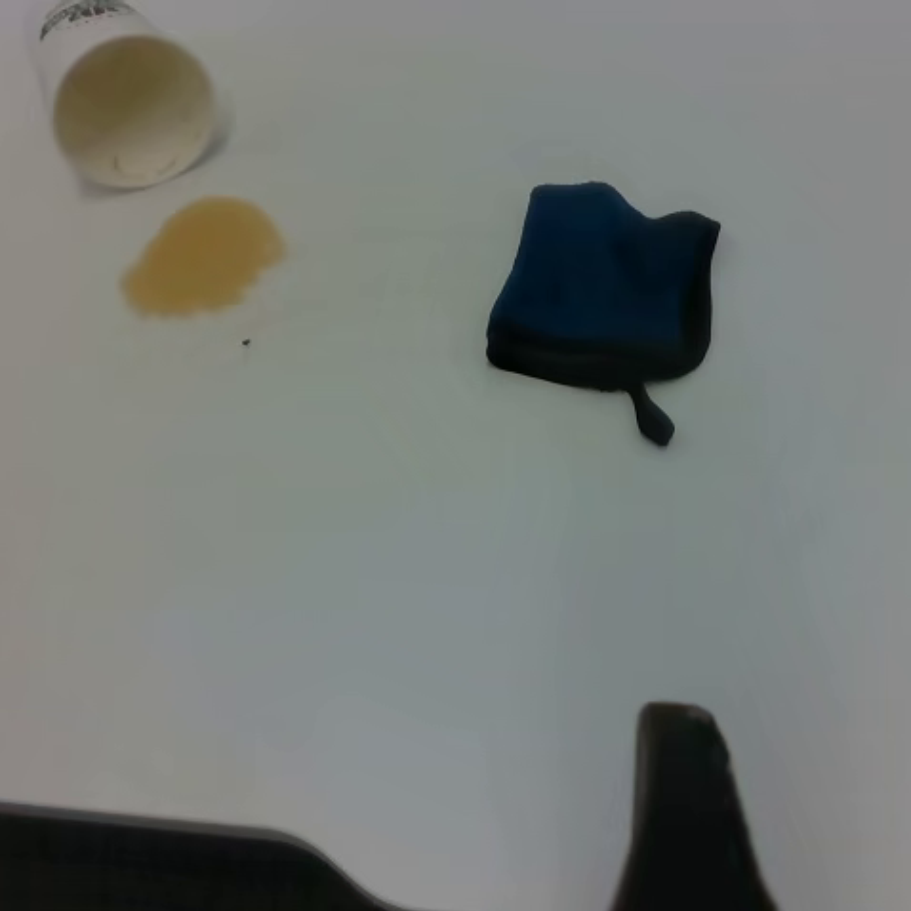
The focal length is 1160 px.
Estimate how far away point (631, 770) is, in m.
0.472
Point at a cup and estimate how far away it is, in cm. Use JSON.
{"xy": [126, 94], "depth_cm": 62.0}
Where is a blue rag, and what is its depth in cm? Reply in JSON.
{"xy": [605, 305], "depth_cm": 58.2}
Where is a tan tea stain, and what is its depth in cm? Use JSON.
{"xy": [220, 242], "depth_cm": 62.5}
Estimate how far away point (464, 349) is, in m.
0.585
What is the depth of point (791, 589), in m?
0.513
